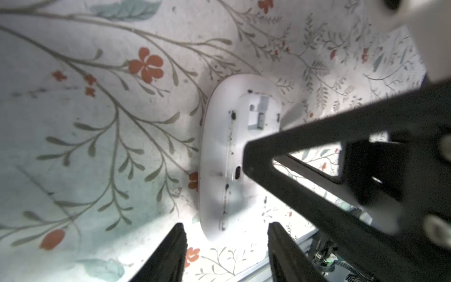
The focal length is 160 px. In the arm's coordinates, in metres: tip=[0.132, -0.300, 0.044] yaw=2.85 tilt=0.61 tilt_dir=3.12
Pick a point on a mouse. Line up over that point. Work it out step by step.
Mouse: pixel (227, 151)
Going straight down, the gripper lands at: (218, 221)
Gap right in the image ~ 0.008 m
Gap up in the image ~ 0.042 m
Image right, in the arm's axes = (cos(yaw), sin(yaw)) = (cos(2.85), sin(2.85)) = (-0.958, 0.287)
Image up, in the arm's axes = (-sin(yaw), cos(yaw)) = (-0.287, -0.958)
Move = gap right * image right + gap up * image up = 0.008 * (-0.958, 0.287) + 0.042 * (-0.287, -0.958) = (-0.020, -0.038) m
New position = tip + move = (0.132, -0.300) + (-0.020, -0.038) = (0.112, -0.338) m
Distance to move = sqrt((-0.020)**2 + (-0.038)**2) = 0.043 m
Lined up before the move (within 0.02 m)? 0.043 >= 0.02, so no
